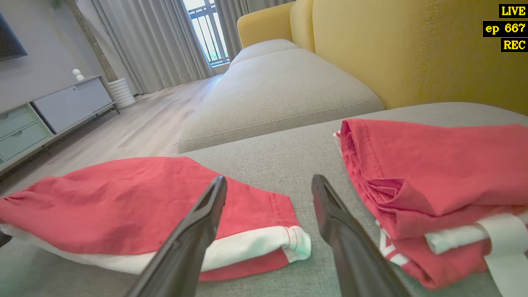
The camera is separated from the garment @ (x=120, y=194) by 18.2 cm.
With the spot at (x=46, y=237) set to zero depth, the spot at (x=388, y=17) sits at 32.0 cm.
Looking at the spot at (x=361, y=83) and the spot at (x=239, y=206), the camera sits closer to the spot at (x=239, y=206).
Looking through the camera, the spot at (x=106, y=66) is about 280.7 cm away.
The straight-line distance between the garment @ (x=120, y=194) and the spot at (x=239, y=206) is 10.6 cm.
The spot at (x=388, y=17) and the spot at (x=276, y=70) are 43.7 cm apart.
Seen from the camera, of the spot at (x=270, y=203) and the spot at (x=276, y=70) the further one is the spot at (x=276, y=70).
